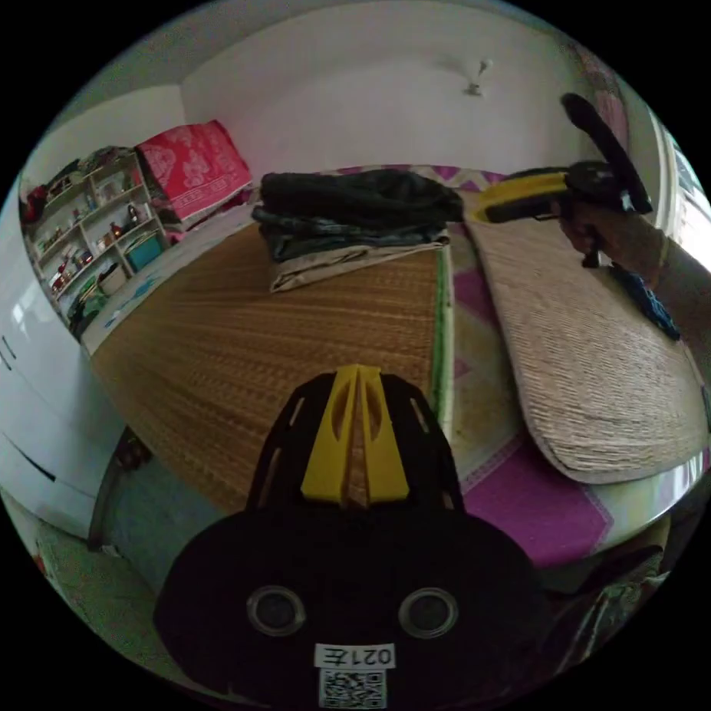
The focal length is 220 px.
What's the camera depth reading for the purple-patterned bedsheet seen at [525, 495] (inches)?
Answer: 6.5 in
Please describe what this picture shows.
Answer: A fisheye view shows a black and yellow gripper in front of a bed covered with woven mats and a stack of folded dark clothing, with a hand holding a similar device on the right and cluttered shelves on the left.
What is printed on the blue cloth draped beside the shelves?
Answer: The cloth draped beside the shelves is red or pink rather than blue, and it bears a pale pattern.
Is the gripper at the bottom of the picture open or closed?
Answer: Nearly or fully closed
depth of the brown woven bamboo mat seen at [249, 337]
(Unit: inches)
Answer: 13.9 in
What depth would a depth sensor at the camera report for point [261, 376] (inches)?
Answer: 11.4 in
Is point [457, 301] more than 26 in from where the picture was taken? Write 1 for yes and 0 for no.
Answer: 0
